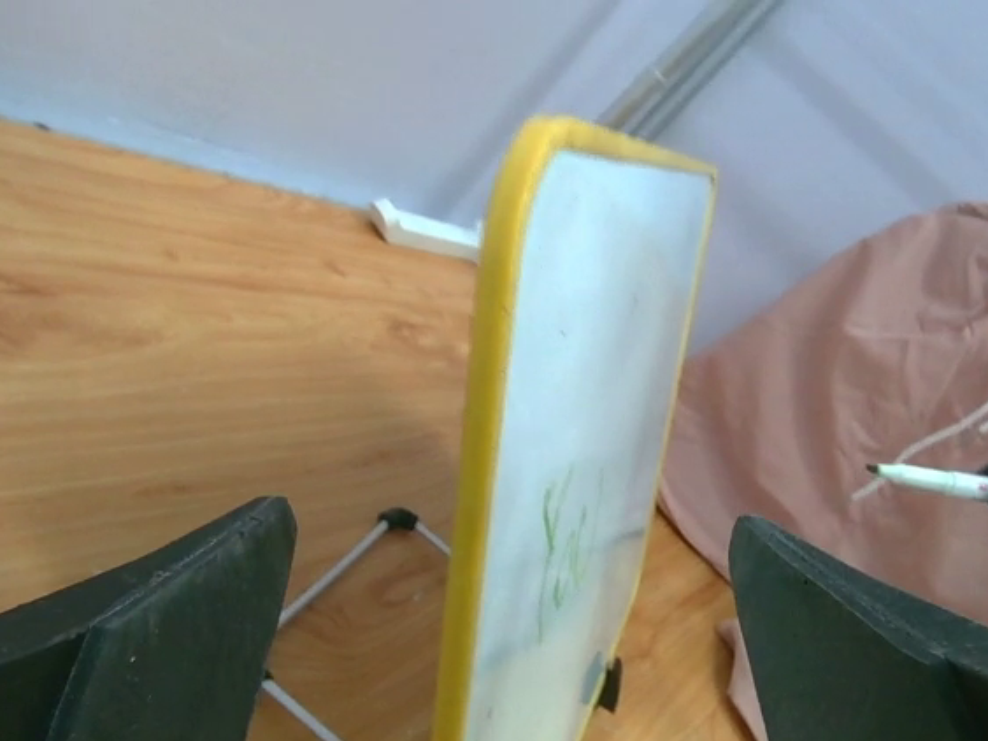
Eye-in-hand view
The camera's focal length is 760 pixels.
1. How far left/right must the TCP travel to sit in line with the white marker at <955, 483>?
right: 7 in
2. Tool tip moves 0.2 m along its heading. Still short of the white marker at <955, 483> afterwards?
no
